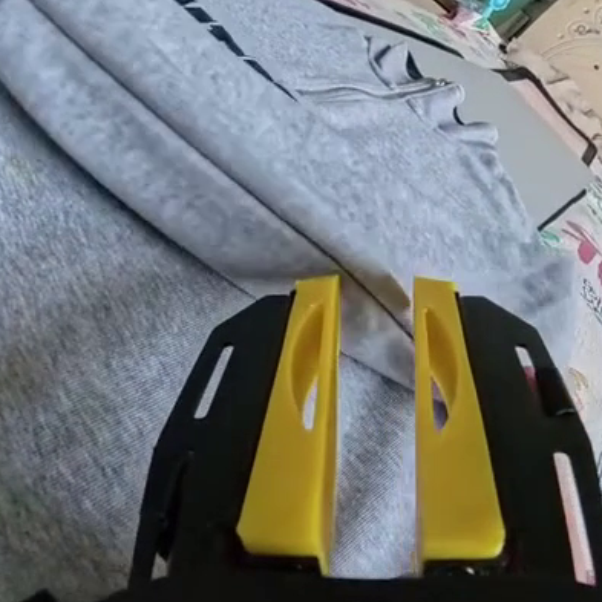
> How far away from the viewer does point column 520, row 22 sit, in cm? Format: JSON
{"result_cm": 218.6}
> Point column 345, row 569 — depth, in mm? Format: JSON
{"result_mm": 208}
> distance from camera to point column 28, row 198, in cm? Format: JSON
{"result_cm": 23.0}
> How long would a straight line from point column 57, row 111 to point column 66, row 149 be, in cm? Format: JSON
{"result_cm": 2.4}
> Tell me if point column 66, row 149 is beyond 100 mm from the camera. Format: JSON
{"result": true}
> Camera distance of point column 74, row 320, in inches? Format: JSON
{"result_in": 8.5}
